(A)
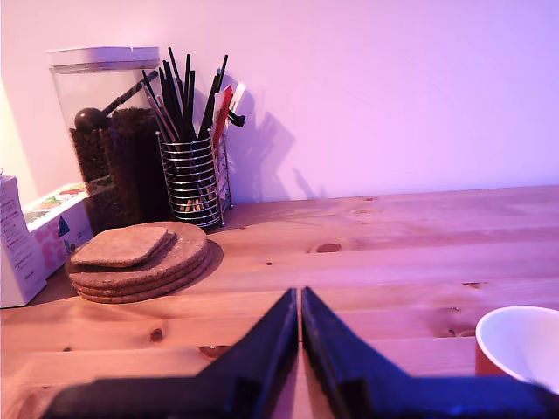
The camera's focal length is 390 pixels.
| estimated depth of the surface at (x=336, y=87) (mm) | 684 |
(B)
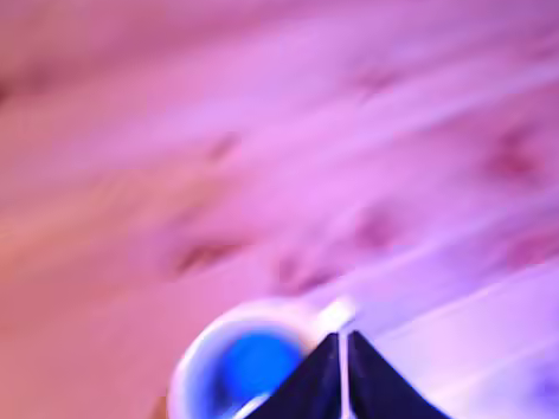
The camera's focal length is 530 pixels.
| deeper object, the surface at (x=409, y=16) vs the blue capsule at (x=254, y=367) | surface at (x=409, y=16) |
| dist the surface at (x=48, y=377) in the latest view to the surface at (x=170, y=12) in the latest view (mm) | 327 |
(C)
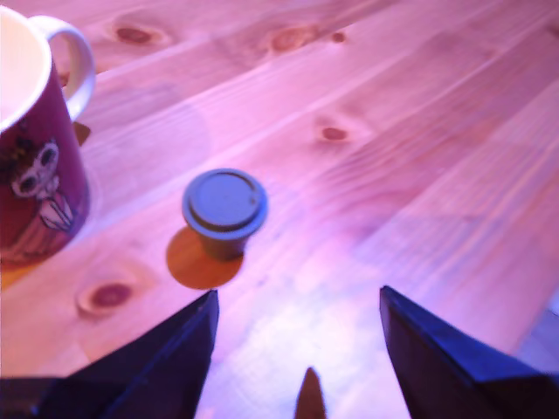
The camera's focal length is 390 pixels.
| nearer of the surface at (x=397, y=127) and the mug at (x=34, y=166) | mug at (x=34, y=166) |
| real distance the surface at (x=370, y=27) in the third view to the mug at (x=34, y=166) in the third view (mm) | 277 |
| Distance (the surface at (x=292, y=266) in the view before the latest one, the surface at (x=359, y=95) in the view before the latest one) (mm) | 166 |
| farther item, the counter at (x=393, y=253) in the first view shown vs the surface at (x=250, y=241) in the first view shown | surface at (x=250, y=241) in the first view shown |
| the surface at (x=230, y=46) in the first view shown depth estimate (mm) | 662 |
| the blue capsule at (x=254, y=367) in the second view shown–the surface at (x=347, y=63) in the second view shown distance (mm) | 291 |
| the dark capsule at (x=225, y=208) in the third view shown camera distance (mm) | 167 |
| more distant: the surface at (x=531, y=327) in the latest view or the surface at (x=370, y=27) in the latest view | surface at (x=370, y=27) in the latest view |
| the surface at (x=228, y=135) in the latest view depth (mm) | 239 |
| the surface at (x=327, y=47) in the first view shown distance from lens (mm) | 658 |
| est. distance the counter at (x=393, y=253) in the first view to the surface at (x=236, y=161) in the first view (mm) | 352 |
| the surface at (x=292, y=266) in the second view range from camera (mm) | 373 |
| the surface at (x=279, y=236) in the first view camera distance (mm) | 619 |
